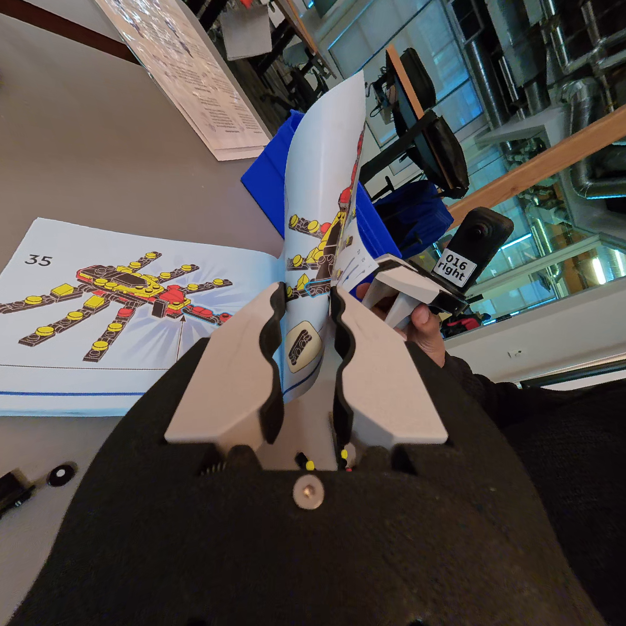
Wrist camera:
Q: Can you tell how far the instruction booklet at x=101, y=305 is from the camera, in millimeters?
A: 148 mm
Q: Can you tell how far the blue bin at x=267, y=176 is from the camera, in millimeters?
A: 327 mm
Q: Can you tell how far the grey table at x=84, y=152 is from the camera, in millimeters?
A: 182 mm
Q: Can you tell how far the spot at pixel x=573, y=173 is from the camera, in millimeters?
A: 3041 mm
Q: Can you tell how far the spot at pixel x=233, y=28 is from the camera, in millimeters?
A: 2266 mm
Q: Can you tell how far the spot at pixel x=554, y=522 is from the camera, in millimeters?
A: 224 mm
